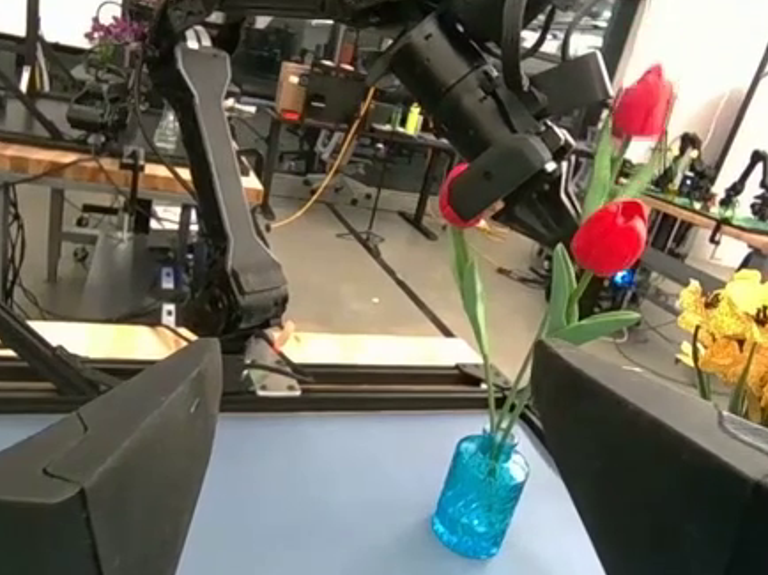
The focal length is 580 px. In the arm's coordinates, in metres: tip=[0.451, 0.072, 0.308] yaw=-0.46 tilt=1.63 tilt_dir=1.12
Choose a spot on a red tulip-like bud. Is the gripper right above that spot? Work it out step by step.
Red tulip-like bud: pixel (609, 241)
Going straight down, the gripper lands: below the image
Offset right in the image ≈ 0.143 m
Offset up in the image ≈ 0.211 m
Image right, in the arm's axes = (cos(yaw), sin(yaw)) = (cos(-0.46), sin(-0.46)) = (0.896, -0.444)
Image up, in the arm's axes = (-sin(yaw), cos(yaw)) = (0.444, 0.896)
Move = offset right × image right + offset up × image up = 0.143 × (0.896, -0.444) + 0.211 × (0.444, 0.896) = (0.222, 0.126) m
Target = tip + move = (0.451, 0.072) + (0.222, 0.126) = (0.673, 0.198) m
Distance to move = √(0.222² + 0.126²) = 0.255 m
Lined up (within 0.02 m)? 0.255 ≥ 0.02, so no
